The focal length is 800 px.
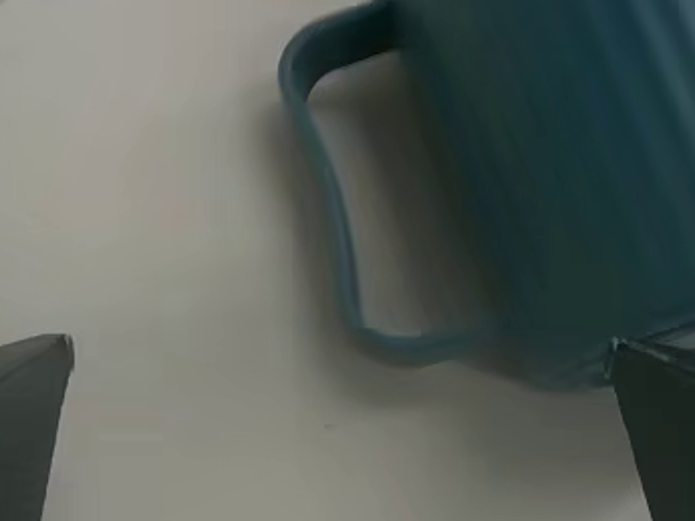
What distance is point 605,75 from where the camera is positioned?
0.13 meters

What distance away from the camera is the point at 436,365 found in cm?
15.4

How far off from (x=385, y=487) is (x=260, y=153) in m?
0.07

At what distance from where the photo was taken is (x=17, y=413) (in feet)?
0.25

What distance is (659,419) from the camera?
0.290 ft

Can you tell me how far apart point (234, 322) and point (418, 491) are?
0.150 ft

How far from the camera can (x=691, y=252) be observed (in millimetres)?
124

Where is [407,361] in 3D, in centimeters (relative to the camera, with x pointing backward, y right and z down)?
(-14.5, 1.1, 1.8)

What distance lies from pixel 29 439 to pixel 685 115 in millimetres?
106

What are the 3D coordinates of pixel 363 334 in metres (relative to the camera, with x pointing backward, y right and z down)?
(-0.146, 0.003, 0.014)

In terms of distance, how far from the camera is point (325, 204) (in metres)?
0.16

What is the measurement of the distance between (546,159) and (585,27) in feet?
0.07

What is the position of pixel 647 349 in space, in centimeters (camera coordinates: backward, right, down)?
(-9.4, 3.5, 1.0)

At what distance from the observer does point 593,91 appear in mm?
132

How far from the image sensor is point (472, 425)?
0.15 m

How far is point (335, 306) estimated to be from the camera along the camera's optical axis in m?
0.16
